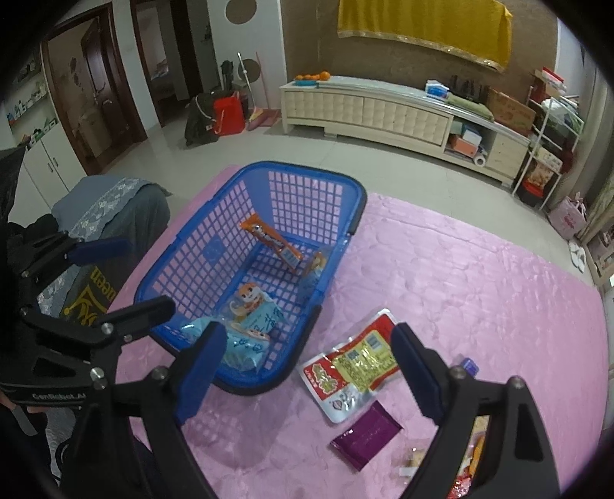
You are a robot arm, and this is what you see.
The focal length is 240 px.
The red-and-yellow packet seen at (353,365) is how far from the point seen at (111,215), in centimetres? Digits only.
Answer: 69.1
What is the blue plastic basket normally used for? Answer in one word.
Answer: Storage
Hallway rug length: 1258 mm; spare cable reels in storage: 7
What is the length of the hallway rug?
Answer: 1258 mm
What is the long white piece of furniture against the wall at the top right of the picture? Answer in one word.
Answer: Cabinet
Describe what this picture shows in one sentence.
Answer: Two black robot arms are over a pink-covered surface with a blue plastic basket holding a few snack packets and more packets lying beside it, in a room with a long white cabinet and open doorways behind.
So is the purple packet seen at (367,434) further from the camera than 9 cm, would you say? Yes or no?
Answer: yes
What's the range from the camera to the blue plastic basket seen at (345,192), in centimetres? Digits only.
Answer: 27.4
